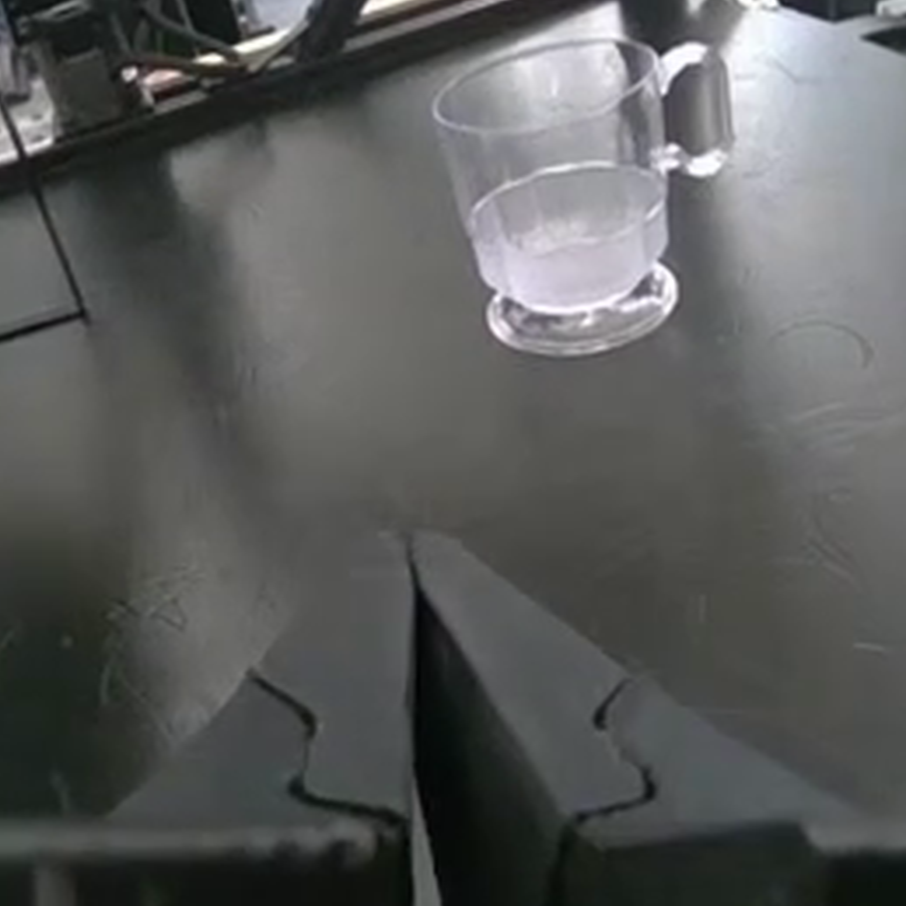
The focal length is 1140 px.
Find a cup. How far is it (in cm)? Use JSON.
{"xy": [561, 145], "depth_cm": 34.7}
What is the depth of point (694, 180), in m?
0.46
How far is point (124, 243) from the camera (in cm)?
56.3
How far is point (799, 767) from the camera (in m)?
0.23
